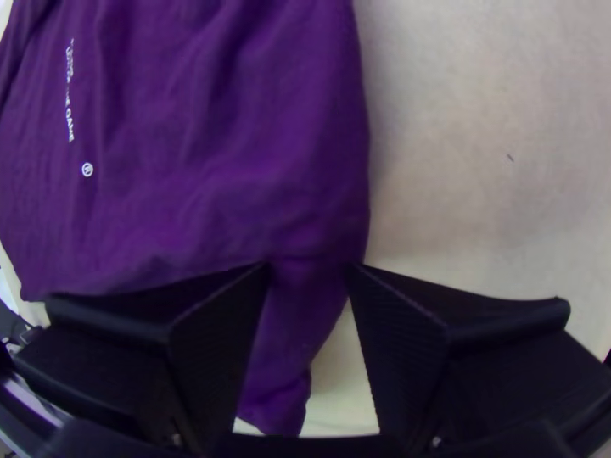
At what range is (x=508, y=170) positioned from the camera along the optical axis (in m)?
0.094

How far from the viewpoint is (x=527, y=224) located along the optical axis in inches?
3.85

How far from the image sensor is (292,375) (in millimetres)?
130

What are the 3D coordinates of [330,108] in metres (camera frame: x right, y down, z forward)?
(0.008, -0.039, 0.088)

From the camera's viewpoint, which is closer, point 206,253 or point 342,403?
point 206,253

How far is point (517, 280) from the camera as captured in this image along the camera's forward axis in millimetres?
107

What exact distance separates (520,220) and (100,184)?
0.218 meters

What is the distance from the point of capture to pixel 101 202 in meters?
0.145

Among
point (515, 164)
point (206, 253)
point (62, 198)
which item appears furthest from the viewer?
point (62, 198)

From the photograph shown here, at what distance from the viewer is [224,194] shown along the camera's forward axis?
108 millimetres

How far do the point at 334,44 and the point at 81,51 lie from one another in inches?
6.69

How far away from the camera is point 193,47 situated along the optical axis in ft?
0.329

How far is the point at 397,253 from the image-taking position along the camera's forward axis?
0.119 meters

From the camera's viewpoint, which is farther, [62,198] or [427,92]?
[62,198]

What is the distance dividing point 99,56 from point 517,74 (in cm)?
20.9

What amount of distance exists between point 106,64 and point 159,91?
0.049 m

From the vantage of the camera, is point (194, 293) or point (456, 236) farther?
point (456, 236)

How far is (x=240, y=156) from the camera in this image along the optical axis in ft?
0.348

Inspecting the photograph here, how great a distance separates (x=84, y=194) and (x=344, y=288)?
0.552 ft

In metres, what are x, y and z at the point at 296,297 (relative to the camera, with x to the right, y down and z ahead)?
(-0.004, 0.027, 0.113)

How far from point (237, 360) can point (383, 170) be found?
86 millimetres

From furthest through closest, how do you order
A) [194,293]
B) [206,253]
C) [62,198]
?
1. [62,198]
2. [206,253]
3. [194,293]

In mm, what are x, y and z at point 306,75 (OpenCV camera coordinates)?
(0, -52, 89)
